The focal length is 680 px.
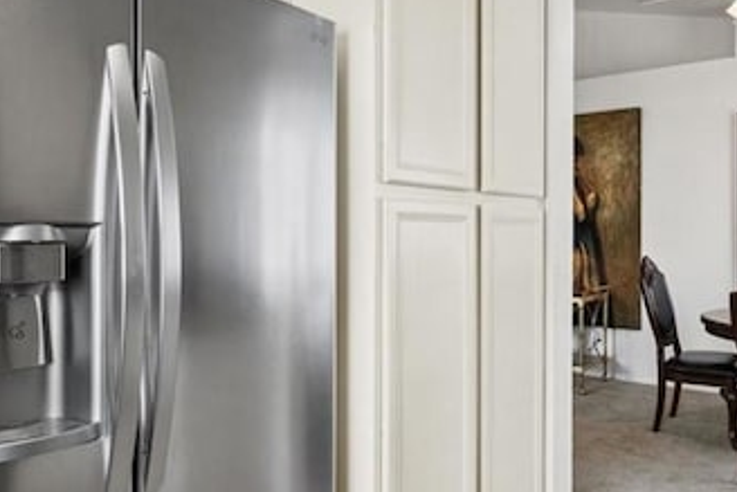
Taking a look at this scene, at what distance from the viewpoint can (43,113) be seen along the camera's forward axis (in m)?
1.17

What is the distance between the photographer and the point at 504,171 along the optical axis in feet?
7.05

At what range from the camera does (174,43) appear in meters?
1.34

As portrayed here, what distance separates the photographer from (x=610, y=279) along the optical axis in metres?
5.33

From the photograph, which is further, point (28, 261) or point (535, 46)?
point (535, 46)

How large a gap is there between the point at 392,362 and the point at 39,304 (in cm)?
83

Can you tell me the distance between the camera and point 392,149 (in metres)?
1.73

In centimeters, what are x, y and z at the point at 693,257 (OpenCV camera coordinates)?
(245, 8, 486)

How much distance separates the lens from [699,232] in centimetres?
482

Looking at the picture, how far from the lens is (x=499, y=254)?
215cm

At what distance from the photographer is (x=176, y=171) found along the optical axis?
4.24ft

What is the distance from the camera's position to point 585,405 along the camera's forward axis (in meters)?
4.55

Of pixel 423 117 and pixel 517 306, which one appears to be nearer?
pixel 423 117

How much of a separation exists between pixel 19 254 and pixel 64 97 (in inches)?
10.4

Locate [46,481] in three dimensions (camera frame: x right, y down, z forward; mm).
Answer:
(-501, 374, 1178)

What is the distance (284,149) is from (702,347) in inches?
172

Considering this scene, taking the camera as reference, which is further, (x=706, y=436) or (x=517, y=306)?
(x=706, y=436)

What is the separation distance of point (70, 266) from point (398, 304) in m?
0.80

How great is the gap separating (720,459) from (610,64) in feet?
10.3

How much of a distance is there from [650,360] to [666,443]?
155cm

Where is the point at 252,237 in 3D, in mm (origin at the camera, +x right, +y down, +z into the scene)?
(-232, -20, 1477)

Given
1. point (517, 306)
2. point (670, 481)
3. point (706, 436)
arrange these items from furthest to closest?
point (706, 436)
point (670, 481)
point (517, 306)

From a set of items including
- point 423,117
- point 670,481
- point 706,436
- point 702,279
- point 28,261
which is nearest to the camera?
point 28,261
